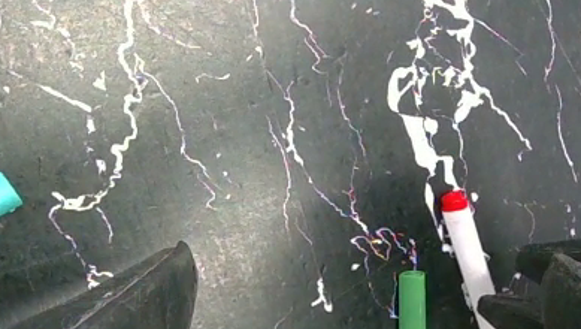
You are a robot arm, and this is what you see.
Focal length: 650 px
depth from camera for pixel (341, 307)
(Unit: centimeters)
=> 28.0
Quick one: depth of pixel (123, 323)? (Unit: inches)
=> 4.4
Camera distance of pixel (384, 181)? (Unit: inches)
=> 11.3
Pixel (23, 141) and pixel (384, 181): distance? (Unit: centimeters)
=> 14.4
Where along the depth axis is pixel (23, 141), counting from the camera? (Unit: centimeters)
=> 22.9
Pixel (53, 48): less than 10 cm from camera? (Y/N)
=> N
